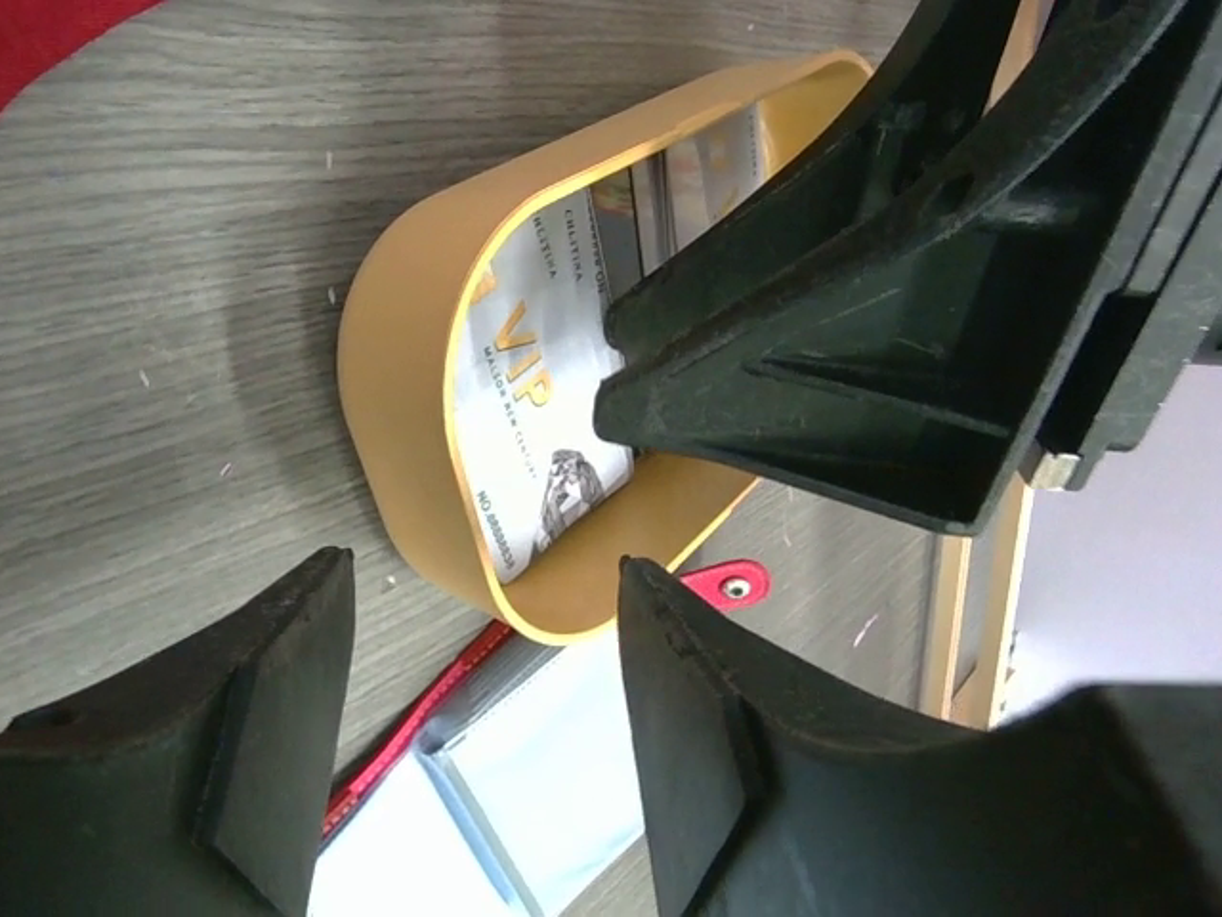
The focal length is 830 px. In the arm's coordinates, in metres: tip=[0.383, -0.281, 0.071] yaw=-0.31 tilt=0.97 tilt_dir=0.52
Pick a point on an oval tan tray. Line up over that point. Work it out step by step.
Oval tan tray: pixel (661, 514)
Spot straight below the gripper: (325, 509)
Offset right in the image ~ 0.086 m
Offset up in the image ~ -0.011 m
Image right, in the arm's axes = (cos(yaw), sin(yaw)) = (cos(-0.31), sin(-0.31)) = (0.952, -0.305)
Image up, in the arm's axes = (-sin(yaw), cos(yaw)) = (0.305, 0.952)
Move = offset right * image right + offset up * image up = 0.086 * (0.952, -0.305) + (-0.011) * (0.305, 0.952) = (0.079, -0.037) m
Target = tip + move = (0.383, -0.281) + (0.079, -0.037) = (0.462, -0.318) m
Length of the move = sqrt(0.079**2 + (-0.037)**2) = 0.087 m
Lined up already (within 0.02 m)? 0.087 >= 0.02, so no
